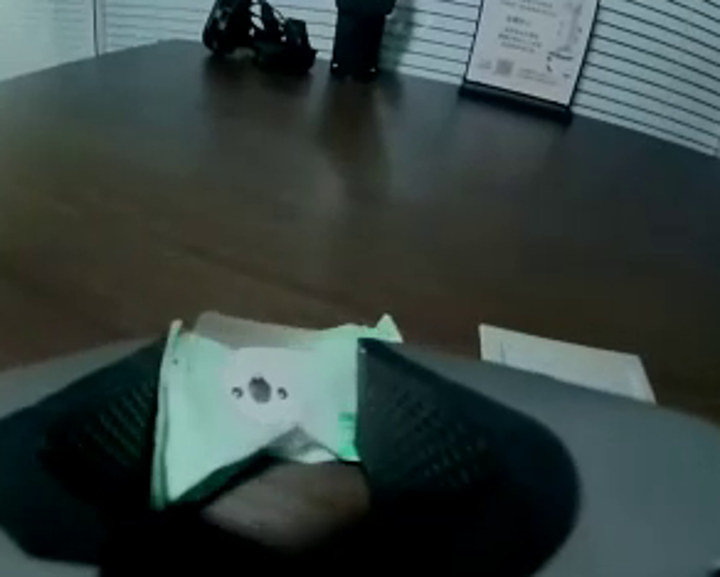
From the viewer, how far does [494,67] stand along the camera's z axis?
1.507ft

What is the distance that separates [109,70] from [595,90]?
28.56 inches

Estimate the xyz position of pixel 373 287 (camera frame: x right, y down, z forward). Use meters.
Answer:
(0.006, 0.000, 0.173)

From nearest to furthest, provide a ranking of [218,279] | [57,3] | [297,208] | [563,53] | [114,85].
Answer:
[218,279], [297,208], [114,85], [563,53], [57,3]

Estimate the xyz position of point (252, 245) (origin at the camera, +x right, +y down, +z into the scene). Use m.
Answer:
(-0.050, -0.019, 0.174)

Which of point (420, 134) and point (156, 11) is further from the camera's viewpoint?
point (156, 11)

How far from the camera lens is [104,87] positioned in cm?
28.3

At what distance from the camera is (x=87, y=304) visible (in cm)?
12.4

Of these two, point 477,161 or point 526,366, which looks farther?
point 477,161

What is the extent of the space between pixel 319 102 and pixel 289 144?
121 millimetres

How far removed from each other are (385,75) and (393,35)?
76 millimetres

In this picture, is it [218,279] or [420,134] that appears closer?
[218,279]

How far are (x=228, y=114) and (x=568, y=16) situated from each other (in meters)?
0.46

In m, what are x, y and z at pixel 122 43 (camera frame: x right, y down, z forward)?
(-0.486, -0.489, 0.546)

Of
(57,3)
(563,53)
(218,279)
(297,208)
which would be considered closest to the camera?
(218,279)

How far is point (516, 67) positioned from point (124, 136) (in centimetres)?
49.9

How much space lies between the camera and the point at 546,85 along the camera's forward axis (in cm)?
45.9

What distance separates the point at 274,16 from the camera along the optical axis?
42.3 cm

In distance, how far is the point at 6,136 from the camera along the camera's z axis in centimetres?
18.1

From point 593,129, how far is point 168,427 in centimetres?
58.8

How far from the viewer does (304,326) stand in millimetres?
148

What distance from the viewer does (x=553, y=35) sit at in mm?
415

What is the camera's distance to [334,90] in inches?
15.43
